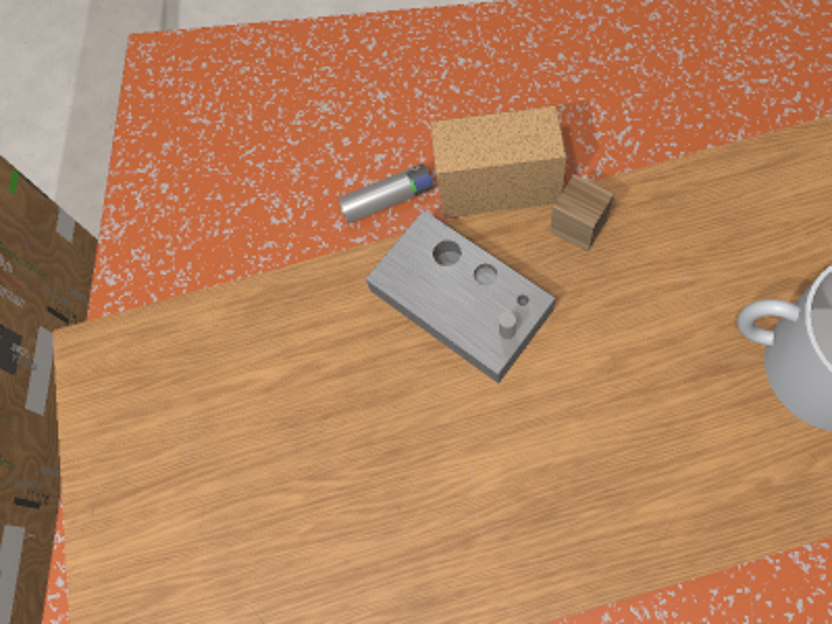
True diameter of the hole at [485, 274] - 0.6 inches
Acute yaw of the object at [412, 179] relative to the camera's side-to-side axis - 22 deg
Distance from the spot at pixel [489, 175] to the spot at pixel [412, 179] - 2.9 inches
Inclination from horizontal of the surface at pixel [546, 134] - 0 deg
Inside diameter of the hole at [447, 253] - 0.8 inches
